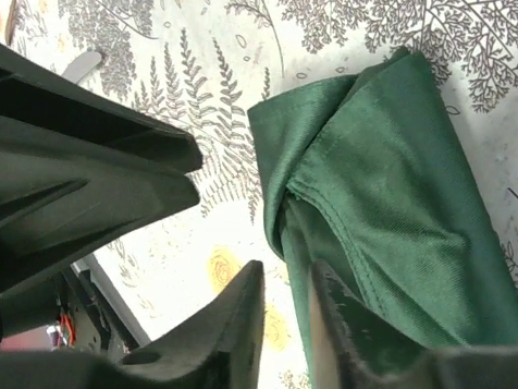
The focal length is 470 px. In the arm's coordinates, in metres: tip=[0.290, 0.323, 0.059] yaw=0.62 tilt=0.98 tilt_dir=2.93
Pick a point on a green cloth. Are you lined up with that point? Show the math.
Green cloth: pixel (374, 208)
Where the gripper would land, going straight down: (356, 245)
Error right in the image ≈ 0.009 m
Error up in the image ≈ 0.016 m
Image right, in the arm's axes = (cos(yaw), sin(yaw)) = (cos(0.62), sin(0.62)) = (0.814, 0.581)
Image up, in the arm's axes = (-sin(yaw), cos(yaw)) = (-0.581, 0.814)
Move = error right × image right + error up × image up = 0.009 × (0.814, 0.581) + 0.016 × (-0.581, 0.814) = (-0.002, 0.018) m
New position = tip + move = (0.290, 0.323) + (-0.002, 0.018) = (0.288, 0.341) m
Distance to move = √((-0.002)² + 0.018²) = 0.018 m
Lined up (within 0.02 m)? 0.018 < 0.02, so yes
